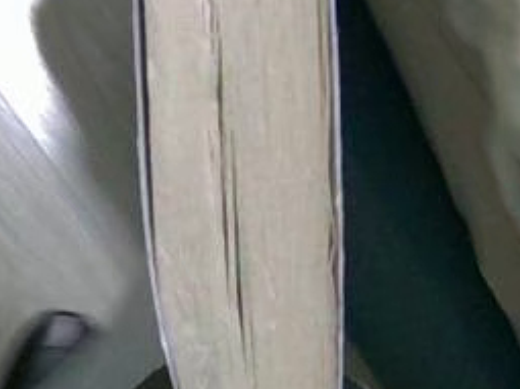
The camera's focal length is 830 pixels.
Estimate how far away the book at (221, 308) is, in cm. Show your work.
True size ≈ 1.7 cm
Endpoints: (157, 311), (339, 305)
Size in pixels = √((339 - 157)² + (311 - 305)²) = 182 px
Depth = focal length × true size / size in pixels = 830 × 1.7 / 182 = 7.8 cm
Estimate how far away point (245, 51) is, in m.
0.078
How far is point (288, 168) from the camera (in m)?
0.077
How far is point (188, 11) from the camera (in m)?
0.078
